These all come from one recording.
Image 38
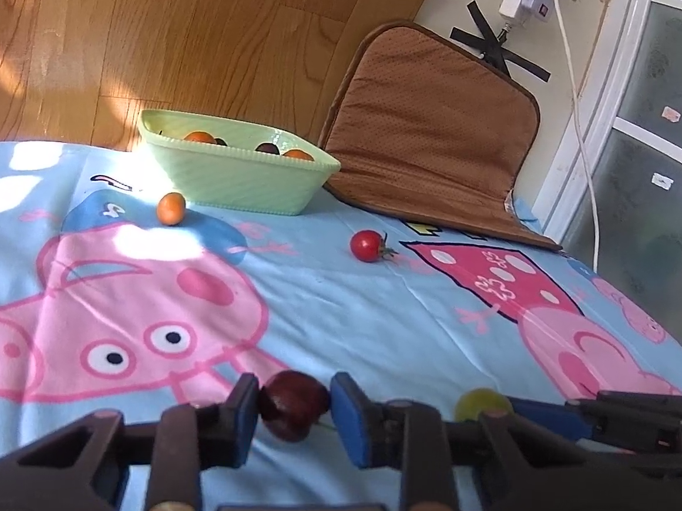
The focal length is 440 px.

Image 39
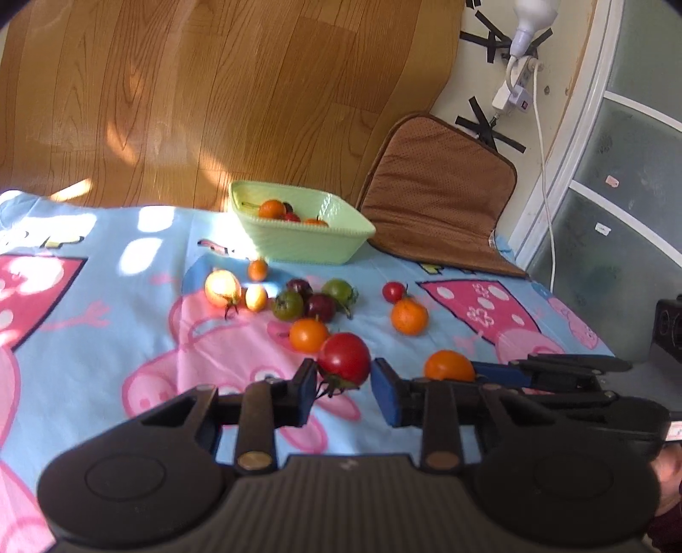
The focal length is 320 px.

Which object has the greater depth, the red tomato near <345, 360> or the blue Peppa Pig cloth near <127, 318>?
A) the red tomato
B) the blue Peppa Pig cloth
B
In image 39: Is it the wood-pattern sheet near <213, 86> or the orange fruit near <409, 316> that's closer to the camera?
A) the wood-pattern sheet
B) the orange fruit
B
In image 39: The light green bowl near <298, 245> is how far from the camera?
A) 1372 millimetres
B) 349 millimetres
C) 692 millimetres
B
